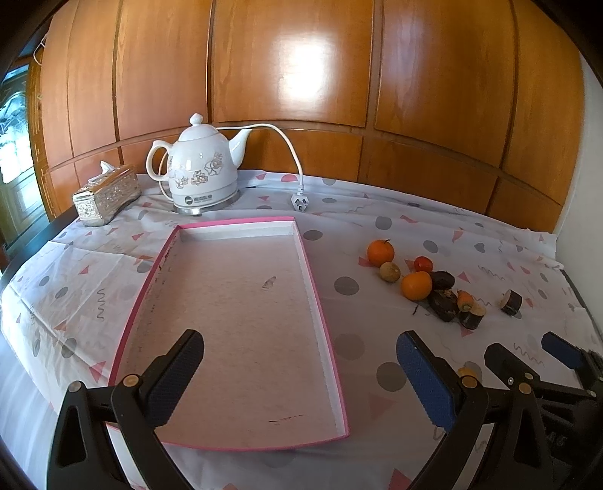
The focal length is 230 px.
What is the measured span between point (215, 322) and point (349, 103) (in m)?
0.48

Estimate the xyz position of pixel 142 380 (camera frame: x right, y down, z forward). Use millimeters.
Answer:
(-57, 43, 61)

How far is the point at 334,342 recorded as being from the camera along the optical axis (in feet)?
0.68

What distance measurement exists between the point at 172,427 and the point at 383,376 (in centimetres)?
18.3

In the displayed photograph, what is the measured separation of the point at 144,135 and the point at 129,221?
1.046 feet

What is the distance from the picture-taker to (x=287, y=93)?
1.333ft

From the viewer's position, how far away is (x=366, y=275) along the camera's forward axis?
0.29m

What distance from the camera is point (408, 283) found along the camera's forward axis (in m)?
0.25

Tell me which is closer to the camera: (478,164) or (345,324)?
(345,324)

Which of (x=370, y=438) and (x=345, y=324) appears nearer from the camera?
(x=370, y=438)

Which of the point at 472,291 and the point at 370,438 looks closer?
the point at 370,438

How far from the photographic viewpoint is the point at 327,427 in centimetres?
14.1

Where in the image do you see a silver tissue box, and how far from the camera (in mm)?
[107, 194], 382 mm

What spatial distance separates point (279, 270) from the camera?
0.931 ft

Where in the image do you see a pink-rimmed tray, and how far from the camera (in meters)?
(251, 333), 0.209 meters

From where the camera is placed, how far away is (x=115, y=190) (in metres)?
0.41

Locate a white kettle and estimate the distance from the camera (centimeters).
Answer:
(200, 170), 36.3 centimeters

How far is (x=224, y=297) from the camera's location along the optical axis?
243 millimetres

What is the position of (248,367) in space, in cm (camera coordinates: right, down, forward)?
(-4.3, 9.0, 18.1)

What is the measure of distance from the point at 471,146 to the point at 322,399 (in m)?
0.60
